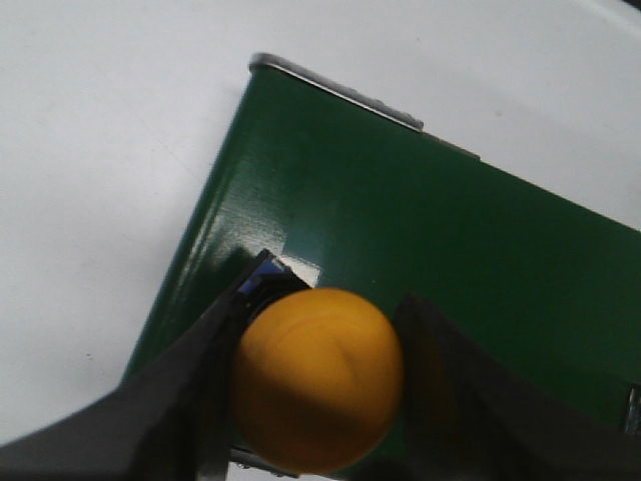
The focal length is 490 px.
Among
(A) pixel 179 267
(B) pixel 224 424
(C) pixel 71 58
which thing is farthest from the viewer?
(C) pixel 71 58

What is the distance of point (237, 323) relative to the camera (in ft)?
0.32

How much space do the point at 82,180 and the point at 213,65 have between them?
92 millimetres

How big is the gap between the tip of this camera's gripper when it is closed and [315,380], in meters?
0.01

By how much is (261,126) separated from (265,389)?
0.427 feet

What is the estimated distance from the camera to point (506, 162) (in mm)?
315

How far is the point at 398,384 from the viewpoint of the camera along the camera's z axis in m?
0.11

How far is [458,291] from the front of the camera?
22.4 cm

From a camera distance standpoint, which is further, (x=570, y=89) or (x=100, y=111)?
(x=570, y=89)

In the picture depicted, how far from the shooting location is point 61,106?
0.832 ft

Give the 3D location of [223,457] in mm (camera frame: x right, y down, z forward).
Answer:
(-18, 44, 91)

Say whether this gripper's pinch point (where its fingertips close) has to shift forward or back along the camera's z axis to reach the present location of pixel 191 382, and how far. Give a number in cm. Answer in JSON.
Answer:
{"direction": "back", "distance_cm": 4.1}

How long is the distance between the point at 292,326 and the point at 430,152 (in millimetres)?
144

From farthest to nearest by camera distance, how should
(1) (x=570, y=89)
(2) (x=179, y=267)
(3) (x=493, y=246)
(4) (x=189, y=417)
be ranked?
(1) (x=570, y=89)
(3) (x=493, y=246)
(2) (x=179, y=267)
(4) (x=189, y=417)

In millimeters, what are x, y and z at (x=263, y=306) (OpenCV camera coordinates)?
(-19, 28, 162)

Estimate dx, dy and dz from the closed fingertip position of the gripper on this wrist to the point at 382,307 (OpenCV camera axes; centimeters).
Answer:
(2.7, 0.5, 9.9)

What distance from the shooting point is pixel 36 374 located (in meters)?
0.24

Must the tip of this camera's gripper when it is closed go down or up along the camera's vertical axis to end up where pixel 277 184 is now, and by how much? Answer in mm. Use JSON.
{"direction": "up", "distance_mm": 48}

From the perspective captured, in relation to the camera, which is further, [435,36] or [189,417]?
[435,36]

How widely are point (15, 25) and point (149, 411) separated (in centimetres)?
25.9

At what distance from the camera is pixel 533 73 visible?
0.33m

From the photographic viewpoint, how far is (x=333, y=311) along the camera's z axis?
0.347ft

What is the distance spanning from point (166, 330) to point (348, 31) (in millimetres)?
200

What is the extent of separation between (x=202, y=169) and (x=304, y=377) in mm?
187

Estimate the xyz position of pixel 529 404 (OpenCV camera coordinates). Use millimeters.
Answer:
(29, 26, 70)

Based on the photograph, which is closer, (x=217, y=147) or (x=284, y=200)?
(x=284, y=200)

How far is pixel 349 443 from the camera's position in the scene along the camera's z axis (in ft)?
0.33
